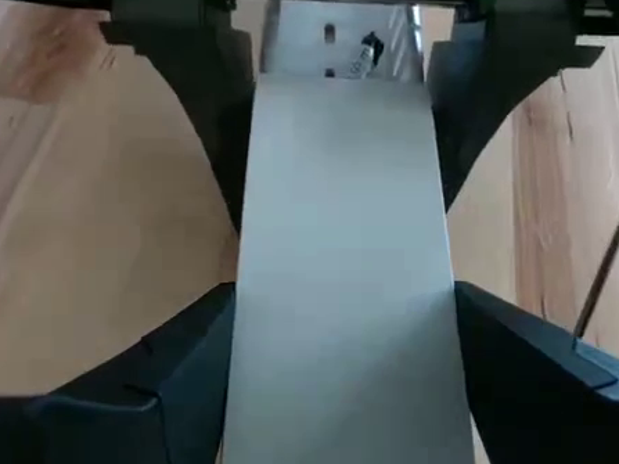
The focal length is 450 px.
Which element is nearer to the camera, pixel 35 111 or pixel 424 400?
pixel 424 400

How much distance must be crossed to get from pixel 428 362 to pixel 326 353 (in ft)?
0.066

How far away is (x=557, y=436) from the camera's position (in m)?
0.064

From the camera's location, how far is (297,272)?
0.299 ft

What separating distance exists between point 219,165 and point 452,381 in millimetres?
77

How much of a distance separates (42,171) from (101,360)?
0.079 meters

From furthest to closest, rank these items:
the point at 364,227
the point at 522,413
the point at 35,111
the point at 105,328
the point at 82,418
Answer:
the point at 35,111 → the point at 105,328 → the point at 364,227 → the point at 522,413 → the point at 82,418

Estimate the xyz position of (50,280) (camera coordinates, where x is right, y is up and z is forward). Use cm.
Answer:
(-9.0, -1.7, 15.6)

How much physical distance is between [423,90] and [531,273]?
0.309 feet

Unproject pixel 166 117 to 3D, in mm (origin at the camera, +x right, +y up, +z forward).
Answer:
(-59, 48, 185)

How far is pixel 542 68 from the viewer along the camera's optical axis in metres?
0.099

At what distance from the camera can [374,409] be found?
8.3cm

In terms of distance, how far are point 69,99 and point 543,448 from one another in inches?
7.92

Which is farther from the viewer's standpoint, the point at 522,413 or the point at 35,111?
the point at 35,111

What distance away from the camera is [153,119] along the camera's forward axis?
0.604 feet

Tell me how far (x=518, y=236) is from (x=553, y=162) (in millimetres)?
40

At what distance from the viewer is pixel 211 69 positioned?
0.337 ft

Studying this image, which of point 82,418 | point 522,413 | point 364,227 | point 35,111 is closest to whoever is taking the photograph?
point 82,418

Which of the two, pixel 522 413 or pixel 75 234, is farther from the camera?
pixel 75 234

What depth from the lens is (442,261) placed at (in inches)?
3.69

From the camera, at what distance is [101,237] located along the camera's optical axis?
0.535 feet

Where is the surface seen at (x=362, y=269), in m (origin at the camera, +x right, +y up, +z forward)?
(0.011, -0.008, 0.092)

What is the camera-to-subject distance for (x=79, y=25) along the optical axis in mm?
202
